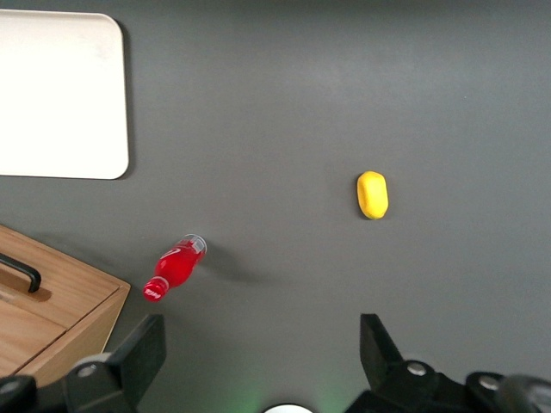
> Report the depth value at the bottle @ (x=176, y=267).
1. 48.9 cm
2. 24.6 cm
1
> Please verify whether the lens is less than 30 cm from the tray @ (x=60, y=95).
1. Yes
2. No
2
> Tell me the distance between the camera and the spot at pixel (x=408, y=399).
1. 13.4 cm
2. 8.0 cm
2
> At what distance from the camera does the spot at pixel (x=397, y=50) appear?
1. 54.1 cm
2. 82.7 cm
1
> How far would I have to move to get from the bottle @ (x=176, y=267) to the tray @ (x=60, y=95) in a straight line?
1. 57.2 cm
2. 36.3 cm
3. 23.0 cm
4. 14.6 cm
2
